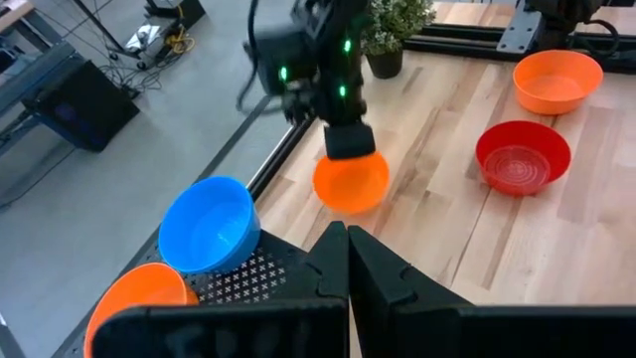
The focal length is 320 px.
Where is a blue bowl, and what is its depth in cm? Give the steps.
Pixel: (211, 225)
Edge pixels: (161, 225), (259, 225)
Size in pixels = 259 - 161 = 98 px
Physical size ~ 11.8 cm
Distance = focal length * physical size / size in pixels = 320 * 11.8 / 98 = 38.5 cm
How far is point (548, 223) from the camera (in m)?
0.435
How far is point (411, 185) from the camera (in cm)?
52.9
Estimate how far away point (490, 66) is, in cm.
61.7
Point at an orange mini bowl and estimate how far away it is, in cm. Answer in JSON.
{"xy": [557, 76], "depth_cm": 55.0}
